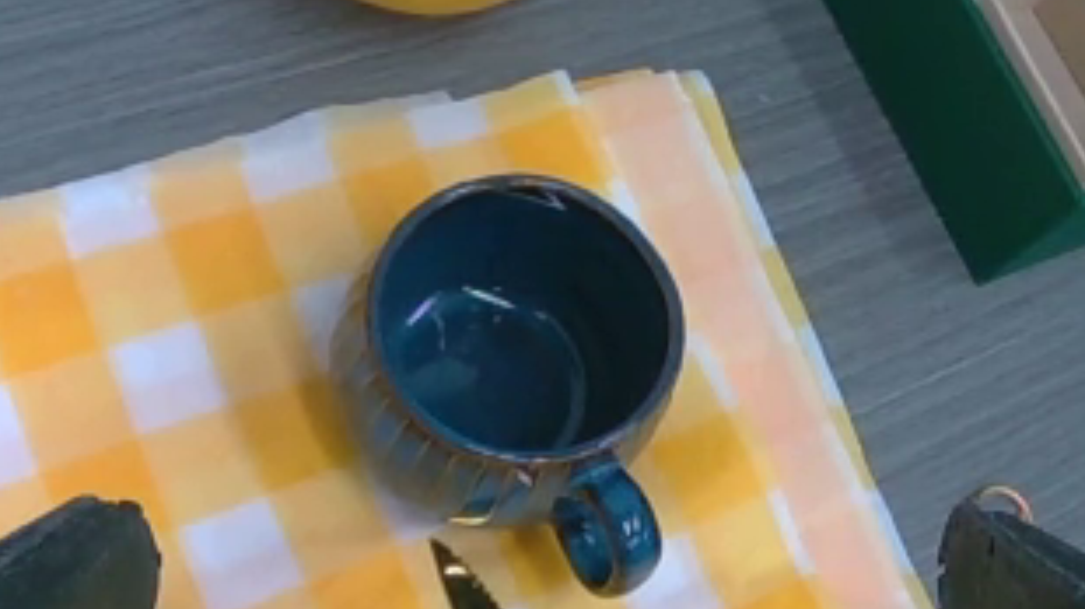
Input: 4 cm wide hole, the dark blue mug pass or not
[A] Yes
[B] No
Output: B
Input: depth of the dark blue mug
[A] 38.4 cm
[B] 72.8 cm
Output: A
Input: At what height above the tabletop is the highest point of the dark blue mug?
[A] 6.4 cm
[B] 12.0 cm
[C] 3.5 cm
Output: A
